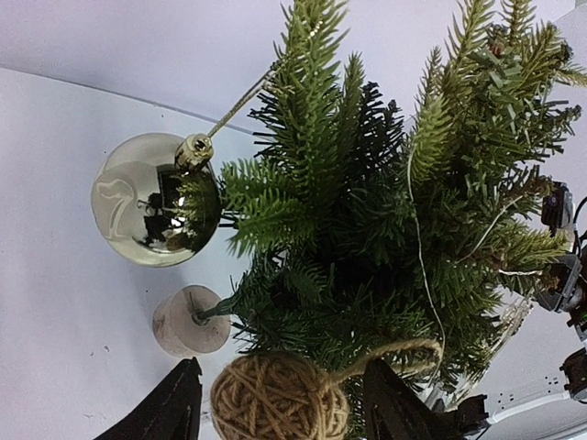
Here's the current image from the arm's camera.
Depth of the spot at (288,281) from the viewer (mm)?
162 mm
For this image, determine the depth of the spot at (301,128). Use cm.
11 cm
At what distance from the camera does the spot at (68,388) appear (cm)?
21 cm
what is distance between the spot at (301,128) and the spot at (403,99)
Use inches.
30 in
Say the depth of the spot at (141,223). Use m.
0.11 m
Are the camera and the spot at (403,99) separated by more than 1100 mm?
no
